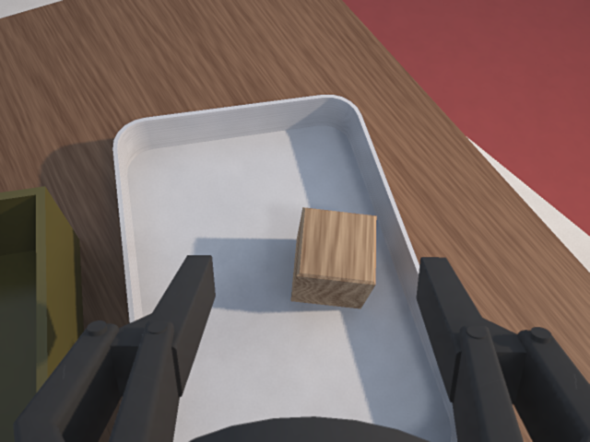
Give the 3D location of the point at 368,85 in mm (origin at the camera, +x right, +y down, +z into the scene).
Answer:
(47, -87, 326)

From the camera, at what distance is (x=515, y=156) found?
4.428 feet

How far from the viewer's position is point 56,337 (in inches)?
7.70

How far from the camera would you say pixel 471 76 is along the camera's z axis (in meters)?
1.48

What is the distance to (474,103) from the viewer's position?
1427 mm

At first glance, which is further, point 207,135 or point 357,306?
point 207,135

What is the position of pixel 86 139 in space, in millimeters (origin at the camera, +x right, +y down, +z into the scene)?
(-119, -46, 288)

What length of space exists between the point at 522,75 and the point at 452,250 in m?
1.43

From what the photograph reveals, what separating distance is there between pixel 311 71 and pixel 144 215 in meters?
0.14

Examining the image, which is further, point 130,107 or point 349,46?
point 349,46

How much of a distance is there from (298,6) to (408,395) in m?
0.27

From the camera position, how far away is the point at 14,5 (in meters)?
0.34

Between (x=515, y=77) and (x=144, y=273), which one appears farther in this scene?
(x=515, y=77)

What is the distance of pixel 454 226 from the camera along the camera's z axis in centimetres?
28.1

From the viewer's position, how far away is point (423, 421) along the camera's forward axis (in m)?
0.23

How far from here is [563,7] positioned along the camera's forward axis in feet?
5.46

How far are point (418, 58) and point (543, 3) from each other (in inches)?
21.24
